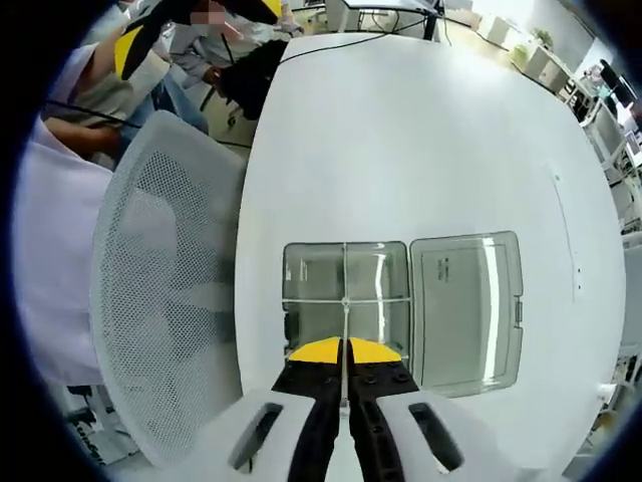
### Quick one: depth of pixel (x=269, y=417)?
That's 49 mm.

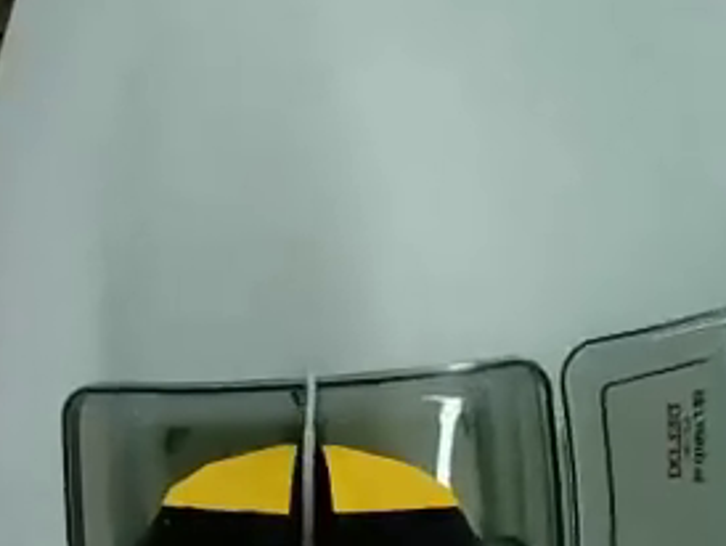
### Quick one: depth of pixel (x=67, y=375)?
That's 165 mm.

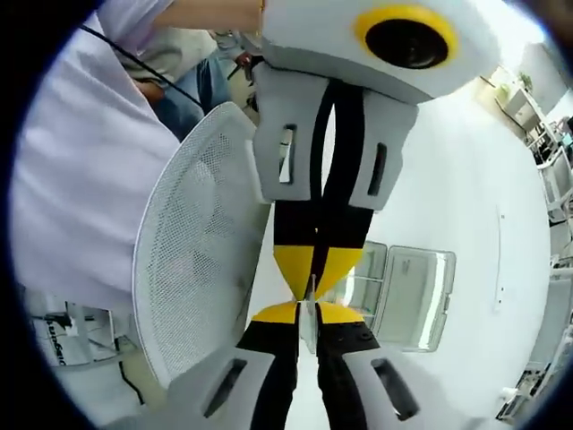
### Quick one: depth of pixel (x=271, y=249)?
That's 312 mm.

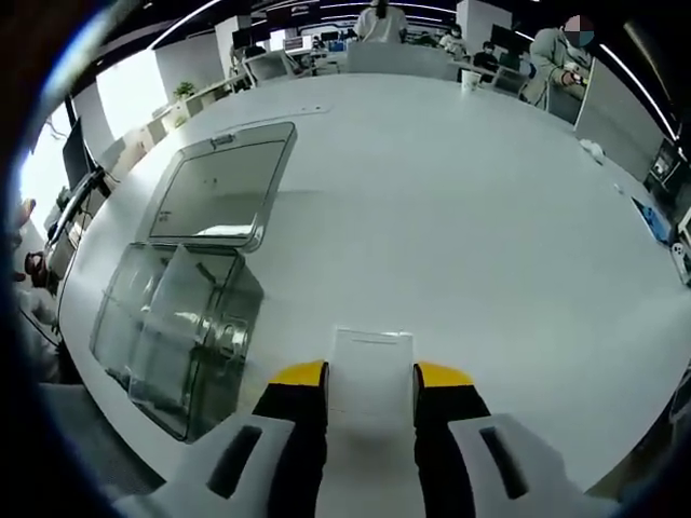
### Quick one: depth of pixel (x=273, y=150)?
That's 153 mm.

